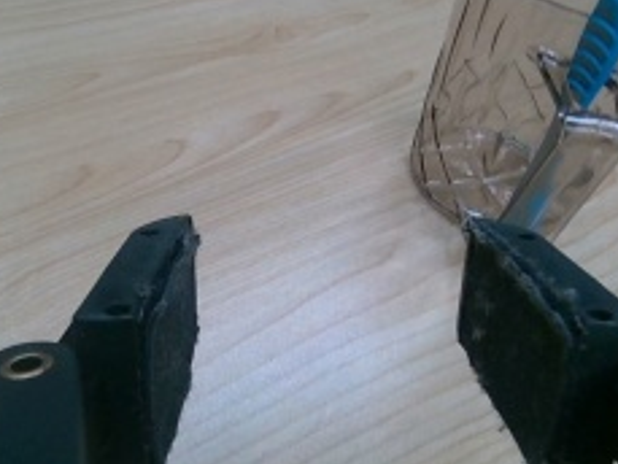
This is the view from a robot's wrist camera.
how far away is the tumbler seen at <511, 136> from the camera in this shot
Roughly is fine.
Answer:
Looks like 21 centimeters.
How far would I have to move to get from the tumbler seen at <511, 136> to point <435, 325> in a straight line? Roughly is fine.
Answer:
Best guess: 7 centimeters.
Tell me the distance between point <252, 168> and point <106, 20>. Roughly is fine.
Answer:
About 14 centimeters, straight-line.
